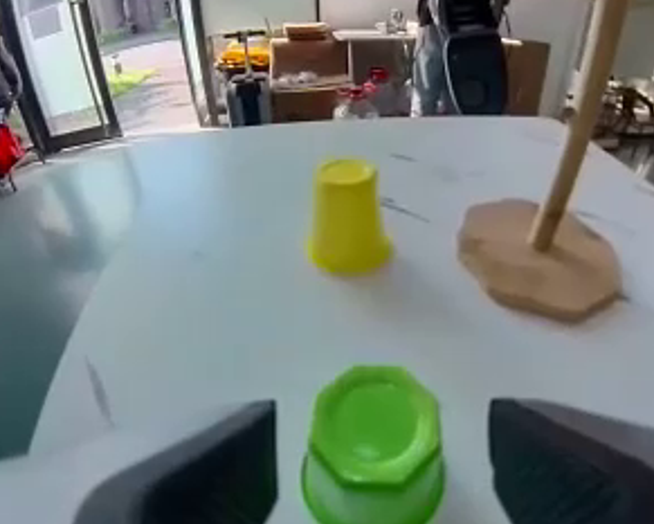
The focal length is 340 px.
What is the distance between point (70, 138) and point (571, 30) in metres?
4.58

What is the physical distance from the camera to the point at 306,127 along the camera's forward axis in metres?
0.54

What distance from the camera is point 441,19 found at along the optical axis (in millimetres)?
1238

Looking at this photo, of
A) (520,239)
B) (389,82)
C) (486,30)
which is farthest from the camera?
(389,82)

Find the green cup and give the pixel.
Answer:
[374, 455]

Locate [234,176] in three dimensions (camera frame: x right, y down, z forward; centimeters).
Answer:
(-12.0, -10.9, 42.9)

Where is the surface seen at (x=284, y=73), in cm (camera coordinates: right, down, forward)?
(-30.1, -119.7, 199.3)

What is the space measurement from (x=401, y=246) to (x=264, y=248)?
129 millimetres

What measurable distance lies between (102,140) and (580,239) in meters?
3.41

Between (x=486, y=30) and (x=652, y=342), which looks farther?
(x=486, y=30)

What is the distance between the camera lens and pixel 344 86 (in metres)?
1.80

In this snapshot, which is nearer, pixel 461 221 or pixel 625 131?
pixel 461 221

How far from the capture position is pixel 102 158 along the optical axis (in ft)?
8.01

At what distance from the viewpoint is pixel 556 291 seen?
0.774ft

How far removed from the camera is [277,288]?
28.3 centimetres

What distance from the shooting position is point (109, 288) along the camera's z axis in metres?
0.29

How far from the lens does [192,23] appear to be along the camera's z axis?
213.9 cm

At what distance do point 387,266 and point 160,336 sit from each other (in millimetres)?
192
